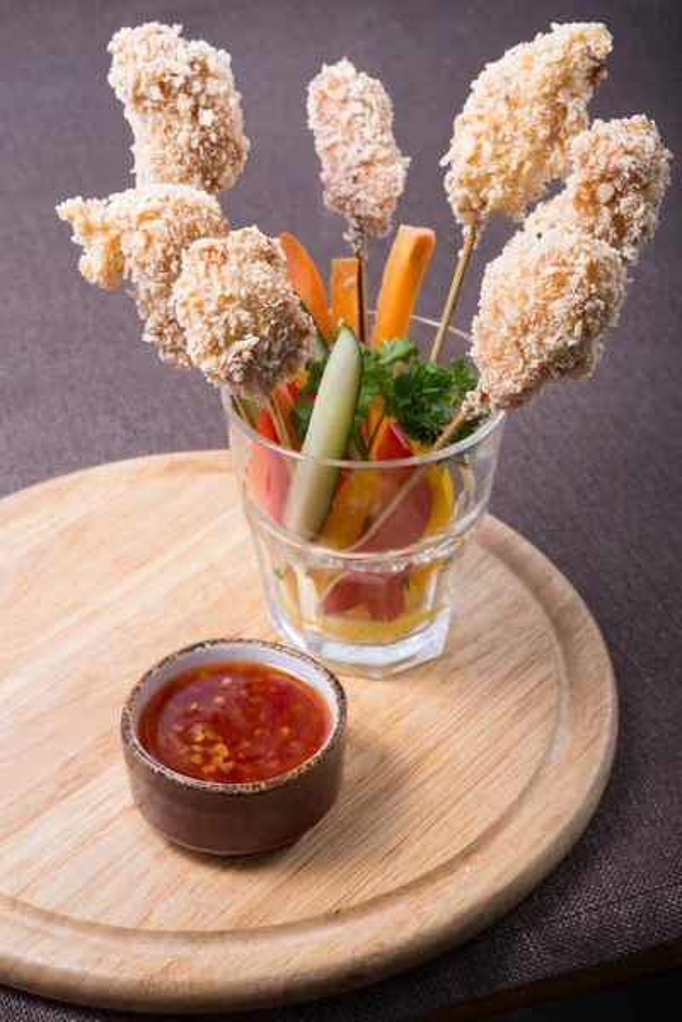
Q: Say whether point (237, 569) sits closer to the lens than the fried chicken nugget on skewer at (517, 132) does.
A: Nope.
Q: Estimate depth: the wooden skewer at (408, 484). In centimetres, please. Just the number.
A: 65.6
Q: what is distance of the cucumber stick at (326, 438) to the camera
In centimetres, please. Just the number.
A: 65.2
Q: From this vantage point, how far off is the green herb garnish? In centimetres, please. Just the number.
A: 66.7
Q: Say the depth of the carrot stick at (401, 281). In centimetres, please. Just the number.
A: 68.4
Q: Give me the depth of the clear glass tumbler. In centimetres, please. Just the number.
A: 68.1
